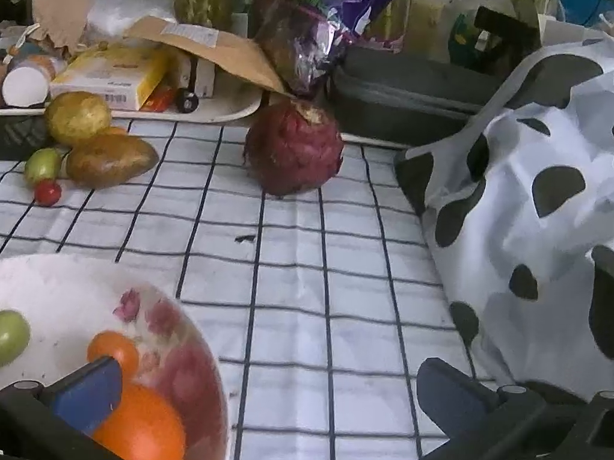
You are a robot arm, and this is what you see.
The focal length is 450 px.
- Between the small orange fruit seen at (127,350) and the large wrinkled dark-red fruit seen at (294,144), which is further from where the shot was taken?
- the large wrinkled dark-red fruit
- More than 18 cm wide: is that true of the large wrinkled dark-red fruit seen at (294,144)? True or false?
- false
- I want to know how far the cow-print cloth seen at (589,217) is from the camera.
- 27.3 cm
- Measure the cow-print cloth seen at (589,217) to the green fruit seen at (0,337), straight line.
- 38.9 cm
